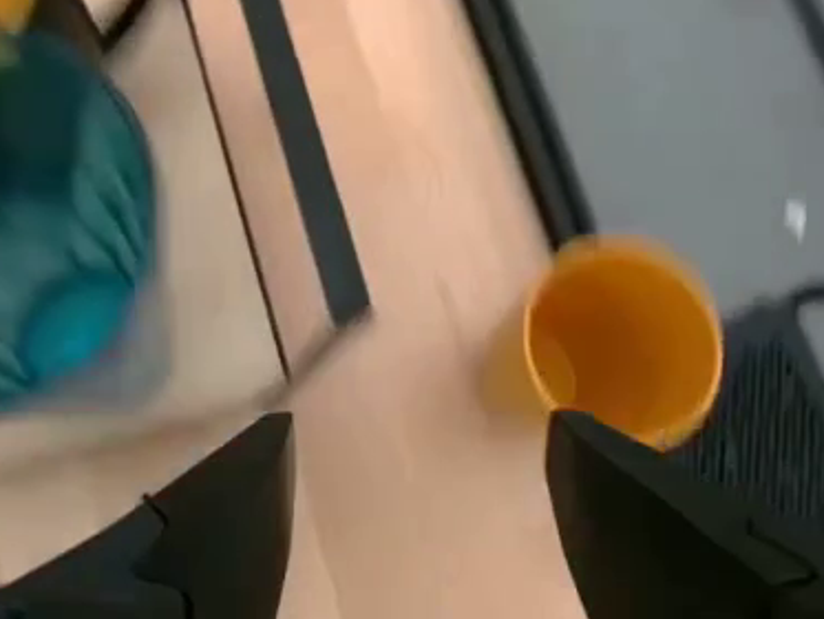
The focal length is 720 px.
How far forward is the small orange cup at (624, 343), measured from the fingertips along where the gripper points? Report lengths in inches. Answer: approx. 7.9 inches
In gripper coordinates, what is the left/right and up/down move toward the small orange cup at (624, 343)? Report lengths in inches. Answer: right: 4.4 inches; down: 2.7 inches
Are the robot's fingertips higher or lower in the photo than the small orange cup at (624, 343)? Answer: lower
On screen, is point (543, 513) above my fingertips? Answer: no
